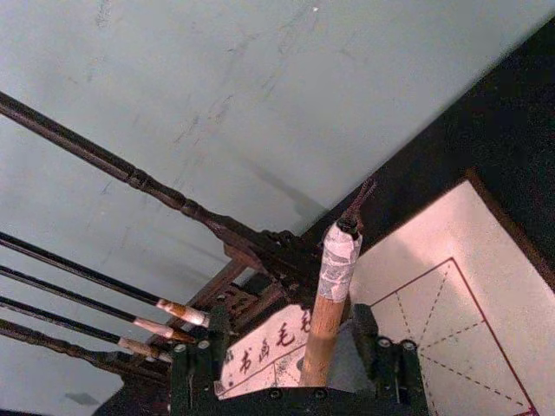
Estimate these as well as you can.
The range from the camera to point [544, 193] is 8.4 inches.
The range from the camera to point [349, 144] is 14.0 inches.
The range from the camera to point [525, 146] is 9.4 inches.
The range from the camera to point [243, 76] is 12.1 inches.
